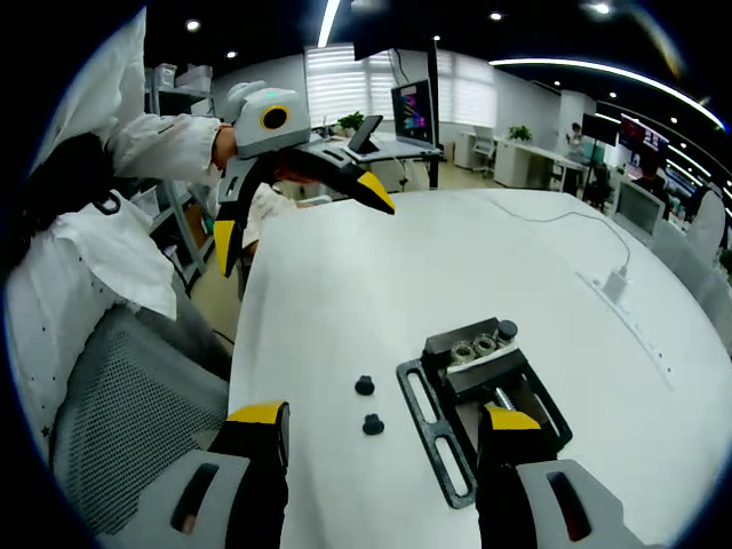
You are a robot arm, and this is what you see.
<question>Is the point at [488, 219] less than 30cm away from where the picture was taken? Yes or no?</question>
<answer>No.</answer>
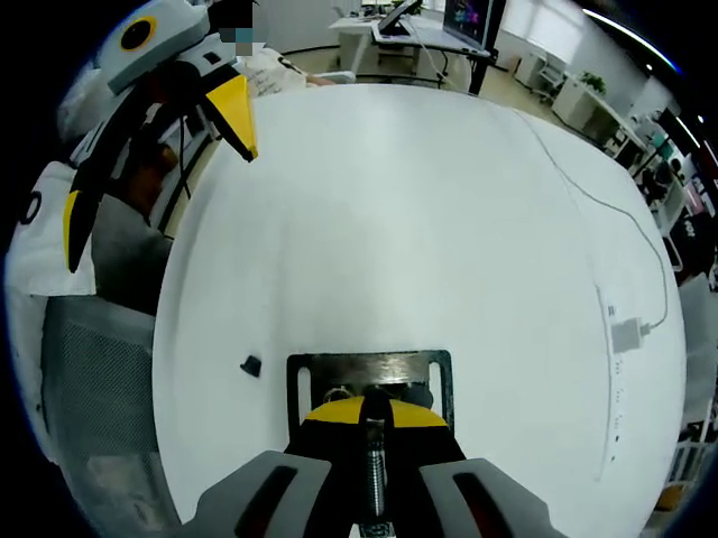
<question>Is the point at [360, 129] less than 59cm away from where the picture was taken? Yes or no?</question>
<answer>Yes.</answer>
